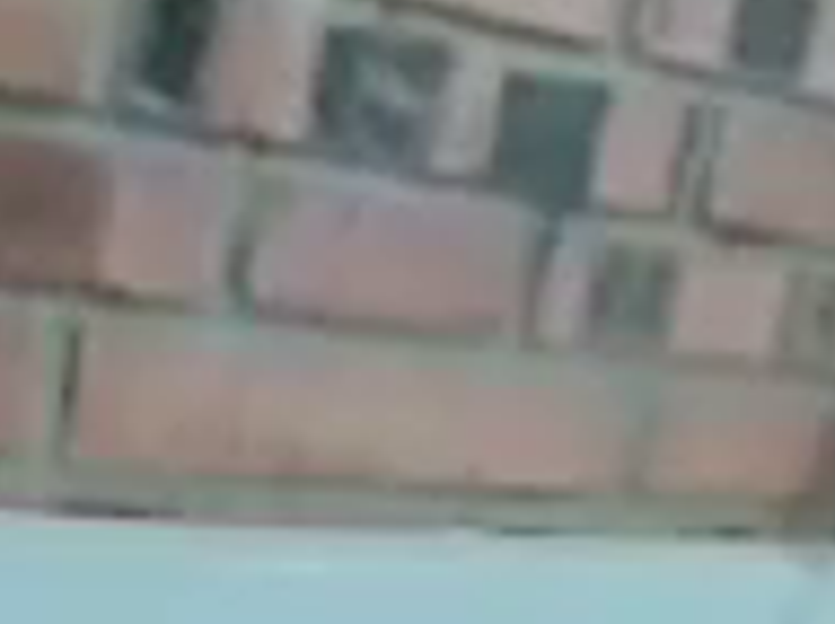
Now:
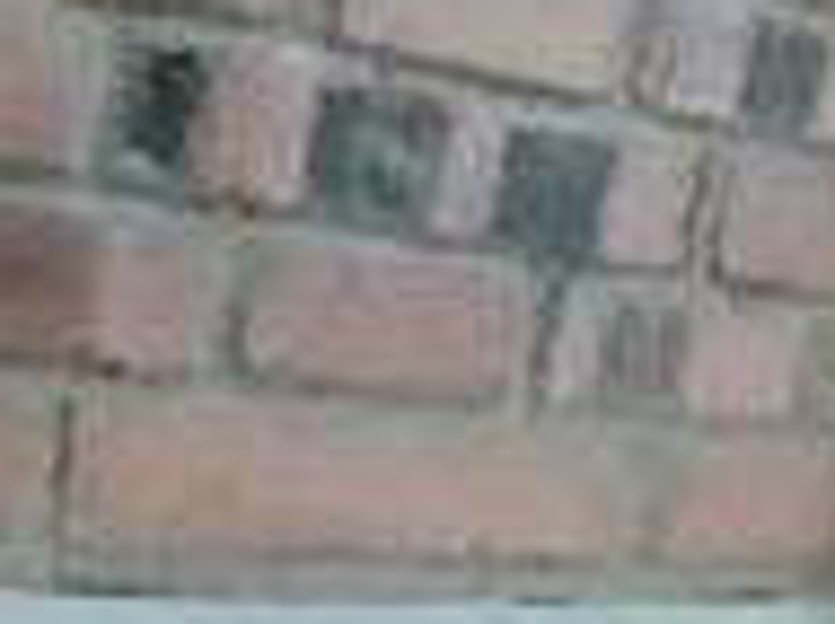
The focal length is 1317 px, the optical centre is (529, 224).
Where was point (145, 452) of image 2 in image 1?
[148, 378]
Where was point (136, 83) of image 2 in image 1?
[147, 20]
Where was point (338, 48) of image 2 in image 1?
out of view
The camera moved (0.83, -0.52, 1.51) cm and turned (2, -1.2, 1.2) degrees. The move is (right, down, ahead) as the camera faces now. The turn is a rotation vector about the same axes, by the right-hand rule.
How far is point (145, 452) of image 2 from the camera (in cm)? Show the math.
Match in image 1: (148, 378)
Lens distortion: too large to triangulate
Depth ≈ 43.6 cm
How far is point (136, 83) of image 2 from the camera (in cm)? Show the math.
Match in image 1: (147, 20)
Lens distortion: too large to triangulate
Depth ≈ 41.5 cm
